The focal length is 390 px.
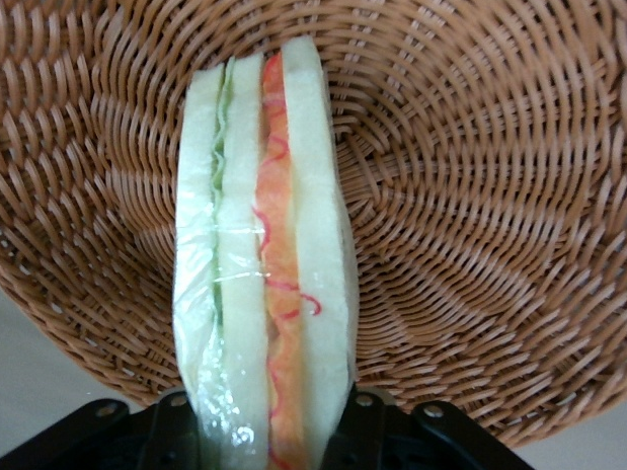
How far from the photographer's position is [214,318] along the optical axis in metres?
0.108

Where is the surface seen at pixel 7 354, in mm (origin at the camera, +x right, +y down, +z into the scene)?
(-222, 87, 283)

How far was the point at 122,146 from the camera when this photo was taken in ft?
0.576

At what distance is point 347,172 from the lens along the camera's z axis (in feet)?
0.555

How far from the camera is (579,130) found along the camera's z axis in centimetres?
15.2

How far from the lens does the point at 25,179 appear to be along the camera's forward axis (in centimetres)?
16.5

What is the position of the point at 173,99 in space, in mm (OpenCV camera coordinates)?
(-58, -56, 164)

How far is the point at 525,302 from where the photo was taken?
7.46 inches

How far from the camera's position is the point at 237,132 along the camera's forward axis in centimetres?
12.6

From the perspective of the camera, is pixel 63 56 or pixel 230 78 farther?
pixel 63 56

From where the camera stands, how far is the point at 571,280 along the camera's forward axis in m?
0.174

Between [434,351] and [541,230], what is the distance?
82 millimetres

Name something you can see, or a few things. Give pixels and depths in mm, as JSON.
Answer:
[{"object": "basket weave", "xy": [473, 194], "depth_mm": 168}, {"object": "sandwich", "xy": [261, 247], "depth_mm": 111}]

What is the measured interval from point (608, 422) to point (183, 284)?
259 millimetres

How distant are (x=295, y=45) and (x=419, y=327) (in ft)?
0.484

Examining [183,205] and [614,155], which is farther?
[614,155]

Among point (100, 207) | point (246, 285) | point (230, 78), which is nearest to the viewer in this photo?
point (246, 285)

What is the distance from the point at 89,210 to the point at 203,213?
0.335 feet
